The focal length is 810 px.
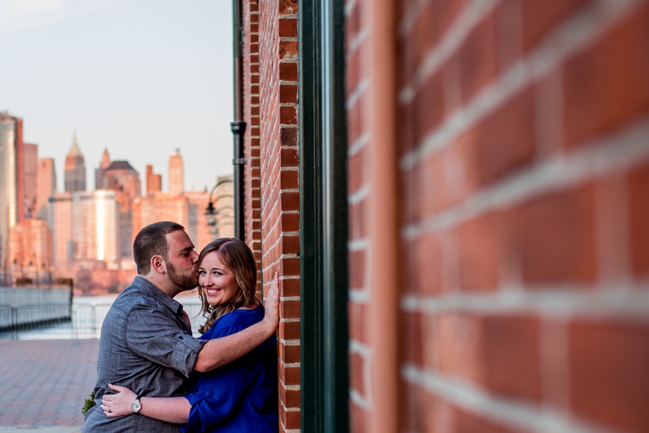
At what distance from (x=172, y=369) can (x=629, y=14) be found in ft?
10.8

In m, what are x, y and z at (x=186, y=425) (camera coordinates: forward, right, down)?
(3.66, -0.64, 0.97)

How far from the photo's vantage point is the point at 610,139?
616 millimetres

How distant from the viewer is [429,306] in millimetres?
1102

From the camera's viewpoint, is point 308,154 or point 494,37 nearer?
point 494,37

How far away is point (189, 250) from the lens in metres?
3.94

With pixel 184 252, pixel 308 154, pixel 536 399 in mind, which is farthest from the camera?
pixel 184 252

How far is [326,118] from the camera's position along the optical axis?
7.63 ft

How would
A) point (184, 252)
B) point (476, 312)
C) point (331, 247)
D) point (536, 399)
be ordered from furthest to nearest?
1. point (184, 252)
2. point (331, 247)
3. point (476, 312)
4. point (536, 399)

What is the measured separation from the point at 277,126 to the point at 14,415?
9794 mm

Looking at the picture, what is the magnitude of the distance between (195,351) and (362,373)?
219cm

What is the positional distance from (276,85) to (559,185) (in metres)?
3.08

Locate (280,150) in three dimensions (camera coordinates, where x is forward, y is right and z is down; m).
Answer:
(3.68, -0.21, -0.29)

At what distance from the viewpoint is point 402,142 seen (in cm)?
123

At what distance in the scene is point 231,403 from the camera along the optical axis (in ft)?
12.0

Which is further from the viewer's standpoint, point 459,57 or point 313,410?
point 313,410

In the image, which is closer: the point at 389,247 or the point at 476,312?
the point at 476,312

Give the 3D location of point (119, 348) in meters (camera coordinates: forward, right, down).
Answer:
(3.67, -0.96, 0.61)

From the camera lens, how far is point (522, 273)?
30.4 inches

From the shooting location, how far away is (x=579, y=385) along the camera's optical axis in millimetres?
653

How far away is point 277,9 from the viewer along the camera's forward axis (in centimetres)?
376

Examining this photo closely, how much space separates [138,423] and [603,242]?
329 centimetres

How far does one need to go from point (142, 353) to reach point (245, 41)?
15.1 feet
